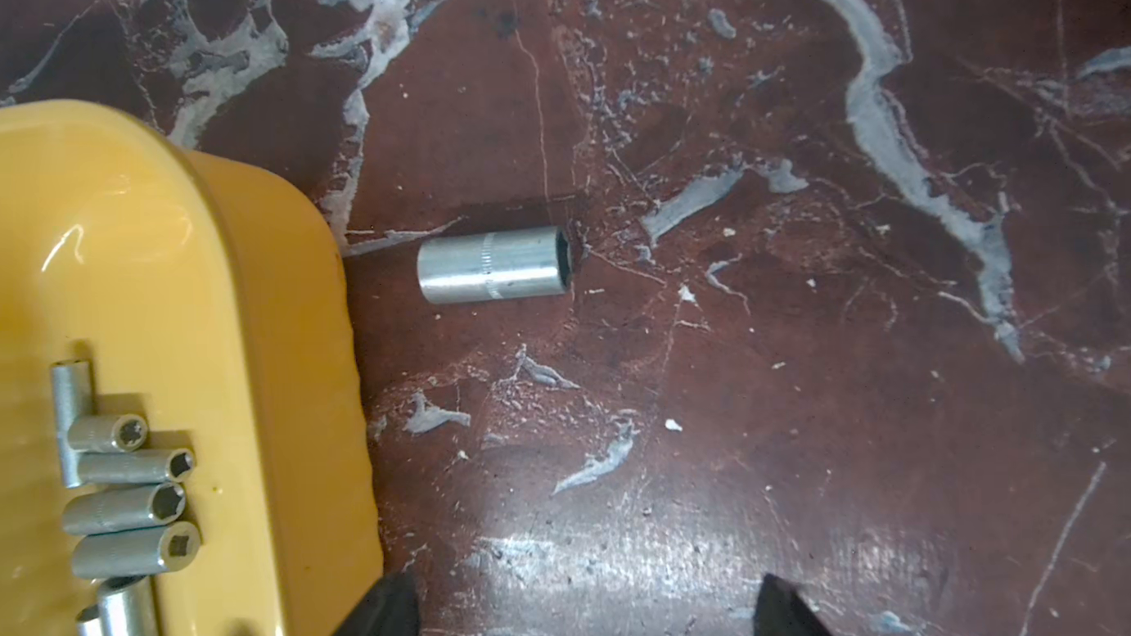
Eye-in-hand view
Query: Reading this image like a line of Arabic text, which would you reach first, the long silver socket located at x=133, y=552 or the longer silver socket located at x=493, y=265?
Result: the longer silver socket
Query: In a horizontally flipped copy of this image, which side of the longer silver socket located at x=493, y=265 would the long silver socket located at x=133, y=552 be on, right or left?
Result: right
Query: Of left or right, which half of the picture lacks the part of the shallow yellow plastic tray located at x=19, y=238?
Result: right
